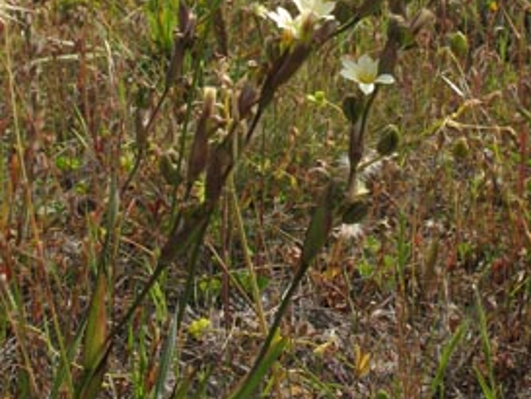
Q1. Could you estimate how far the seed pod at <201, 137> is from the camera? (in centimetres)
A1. 48.8 cm

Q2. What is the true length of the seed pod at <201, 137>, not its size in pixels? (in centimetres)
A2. 3.2 cm

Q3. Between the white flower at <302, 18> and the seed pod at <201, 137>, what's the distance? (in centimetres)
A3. 5.2 cm

